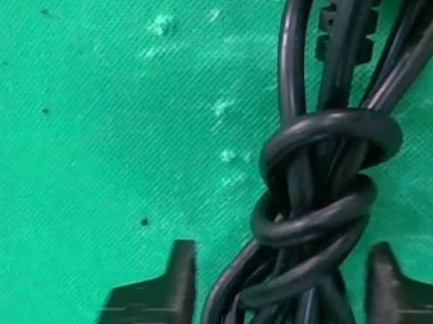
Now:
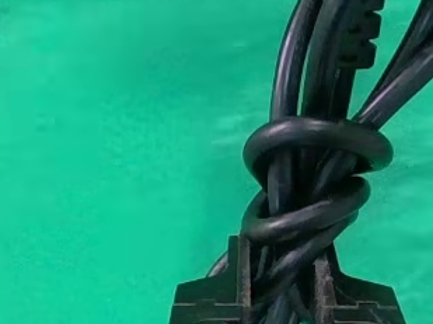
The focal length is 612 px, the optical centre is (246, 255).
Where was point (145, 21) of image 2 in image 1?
out of view
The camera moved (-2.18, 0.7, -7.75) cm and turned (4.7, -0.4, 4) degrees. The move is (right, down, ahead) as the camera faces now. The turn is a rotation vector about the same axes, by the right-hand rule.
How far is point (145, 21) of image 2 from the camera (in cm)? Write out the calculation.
Same point in image 1: out of view, so can't triangulate
Estimated depth ≈ 25.9 cm
